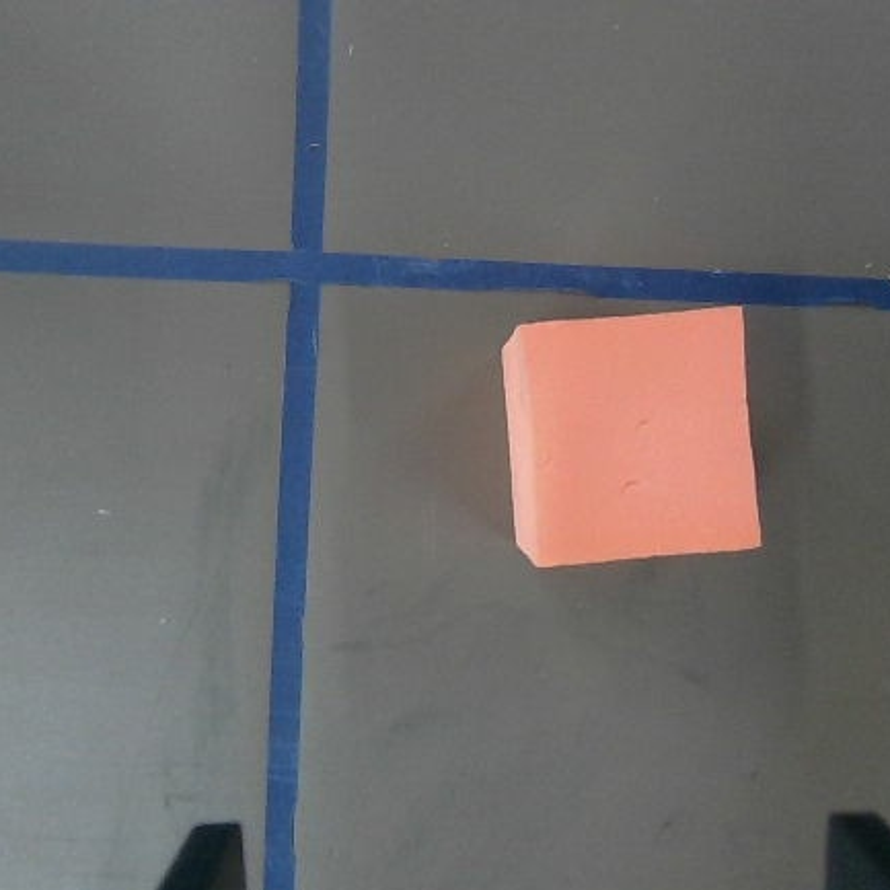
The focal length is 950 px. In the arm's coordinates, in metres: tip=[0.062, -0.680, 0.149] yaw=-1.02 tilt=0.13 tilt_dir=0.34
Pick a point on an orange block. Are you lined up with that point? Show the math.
Orange block: at (629, 436)
Going straight down, the gripper lands at: (489, 688)
Error right in the image ≈ 0.035 m
Error up in the image ≈ 0.074 m
Image right, in the arm's axes = (cos(yaw), sin(yaw)) = (cos(-1.02), sin(-1.02)) = (0.523, -0.852)
Image up, in the arm's axes = (-sin(yaw), cos(yaw)) = (0.852, 0.523)
Move = error right × image right + error up × image up = 0.035 × (0.523, -0.852) + 0.074 × (0.852, 0.523) = (0.081, 0.009) m
New position = tip + move = (0.062, -0.680) + (0.081, 0.009) = (0.143, -0.671) m
Distance to move = √(0.081² + 0.009²) = 0.081 m
Lined up (within 0.02 m)? 0.081 ≥ 0.02, so no
